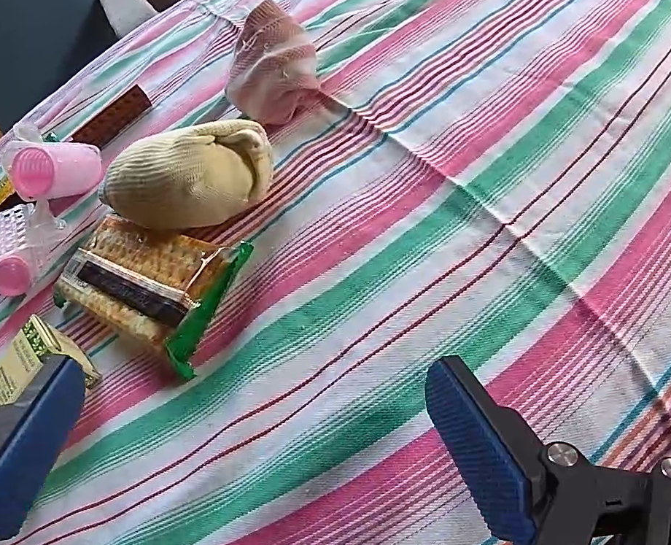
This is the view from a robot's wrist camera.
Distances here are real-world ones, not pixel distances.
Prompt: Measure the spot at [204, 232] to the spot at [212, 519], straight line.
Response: 123 millimetres.

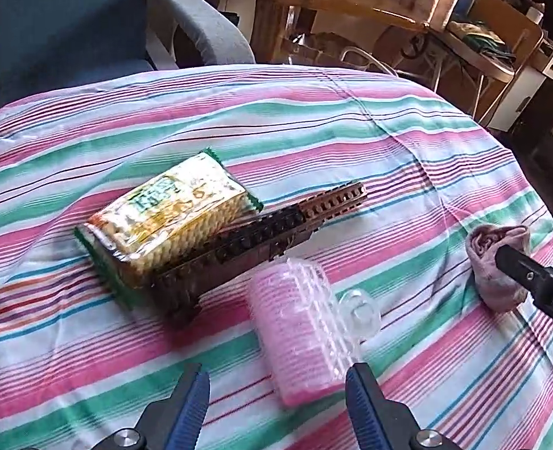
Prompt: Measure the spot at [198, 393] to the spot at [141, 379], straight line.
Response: 58 millimetres.

